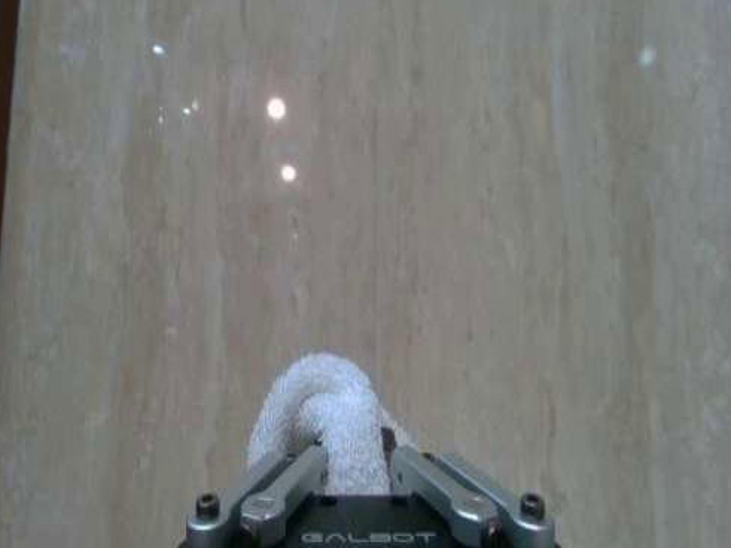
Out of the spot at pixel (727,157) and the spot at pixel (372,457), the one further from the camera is the spot at pixel (727,157).
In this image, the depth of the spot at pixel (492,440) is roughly 323 millimeters.
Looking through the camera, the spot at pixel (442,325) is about 330 millimeters away.
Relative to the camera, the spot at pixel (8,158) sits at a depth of 312 millimeters.
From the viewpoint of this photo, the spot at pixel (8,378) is 302 millimeters away.
